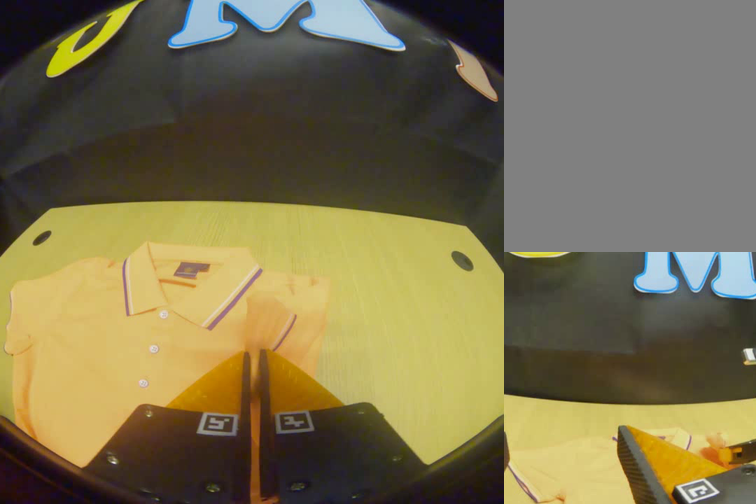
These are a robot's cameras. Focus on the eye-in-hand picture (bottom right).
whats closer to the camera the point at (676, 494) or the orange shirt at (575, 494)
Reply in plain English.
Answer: The closer one is the point at (676, 494).
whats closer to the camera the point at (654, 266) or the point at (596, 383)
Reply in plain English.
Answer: The closer one is the point at (654, 266).
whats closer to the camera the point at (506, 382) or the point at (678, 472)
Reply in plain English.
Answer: The closer one is the point at (678, 472).
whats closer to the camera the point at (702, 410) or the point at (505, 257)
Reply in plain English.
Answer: The closer one is the point at (505, 257).
